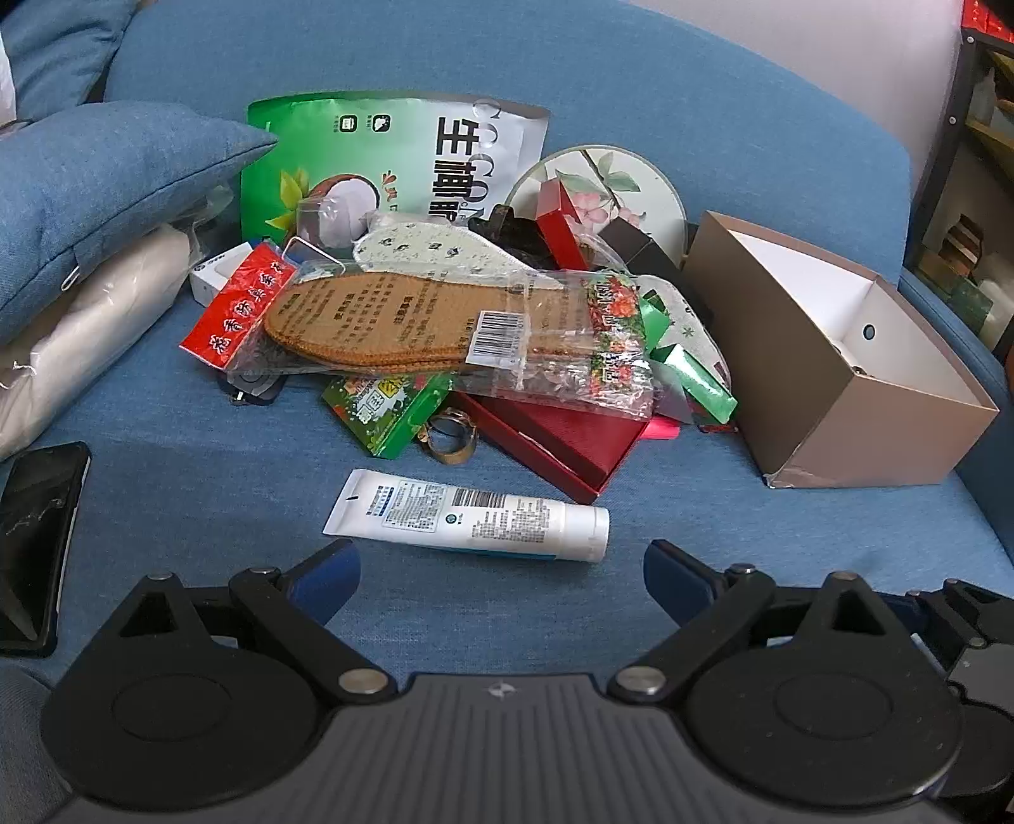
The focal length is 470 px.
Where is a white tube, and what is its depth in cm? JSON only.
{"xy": [469, 517], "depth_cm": 22.9}
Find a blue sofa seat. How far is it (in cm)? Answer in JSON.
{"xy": [210, 469], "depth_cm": 23.5}
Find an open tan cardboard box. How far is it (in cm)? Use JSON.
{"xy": [843, 406], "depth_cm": 25.4}
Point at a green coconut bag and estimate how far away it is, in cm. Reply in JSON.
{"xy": [393, 165], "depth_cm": 38.0}
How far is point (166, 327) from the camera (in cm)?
31.7
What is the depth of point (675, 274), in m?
0.370
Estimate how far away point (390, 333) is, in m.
0.245
